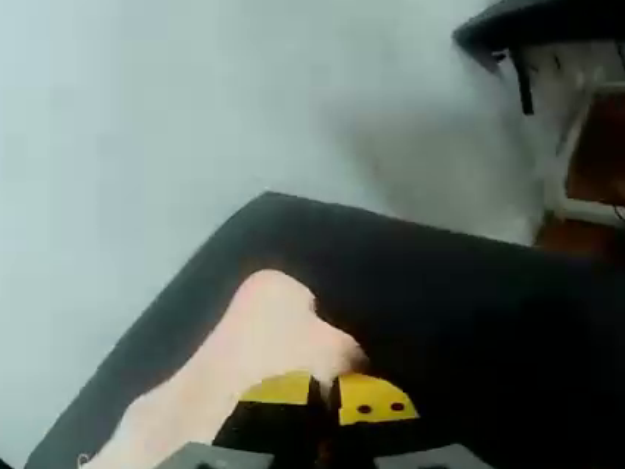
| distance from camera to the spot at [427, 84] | 67 centimetres |
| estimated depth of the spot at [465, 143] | 75 centimetres |
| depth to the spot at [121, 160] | 47 centimetres |
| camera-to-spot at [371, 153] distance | 65 centimetres |
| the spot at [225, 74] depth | 51 centimetres |
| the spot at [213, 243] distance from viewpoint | 49 centimetres |
